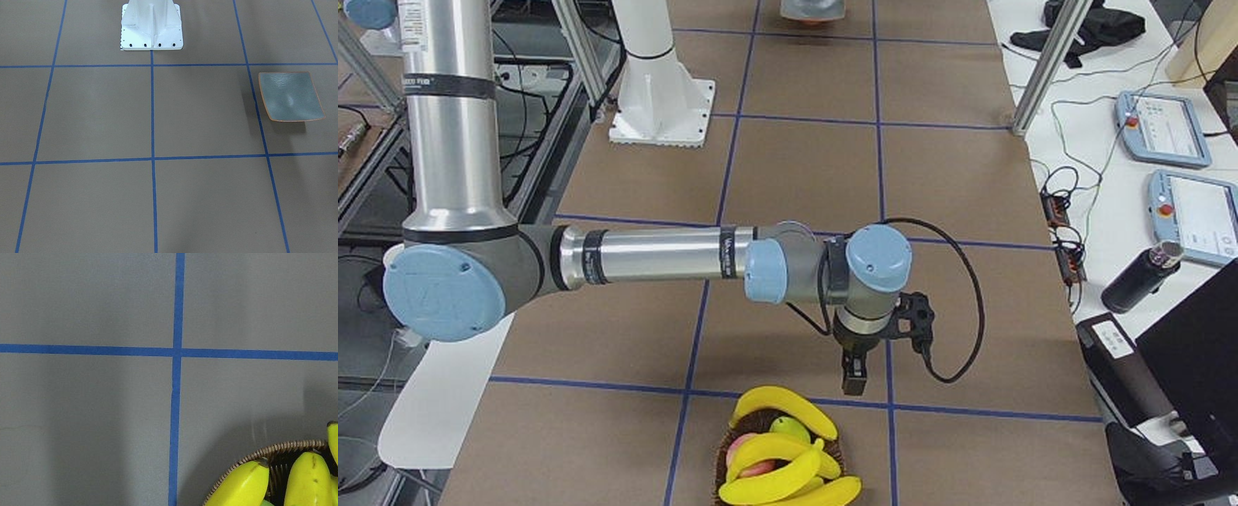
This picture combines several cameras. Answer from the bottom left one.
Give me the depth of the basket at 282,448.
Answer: 29.6 cm
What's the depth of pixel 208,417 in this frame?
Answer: 33.4 cm
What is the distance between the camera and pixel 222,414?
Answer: 33.5 cm
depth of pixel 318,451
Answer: 29.7 cm
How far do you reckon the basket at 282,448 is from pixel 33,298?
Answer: 31.8 cm
